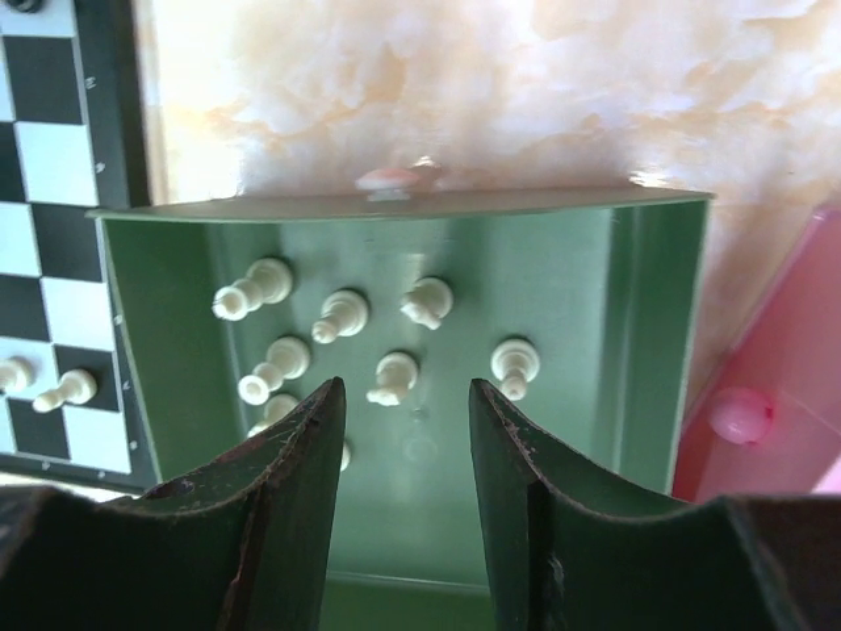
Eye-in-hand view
Question: Which side of the white pawn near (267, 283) do I put my fingers on to slide it farther from the gripper, right or left, in the camera view?
Answer: right

Question: If the gripper was sweeping leftward in the camera view to line up with the white pawn and stopped now, which describes its error, overshot or stopped short?
Answer: stopped short

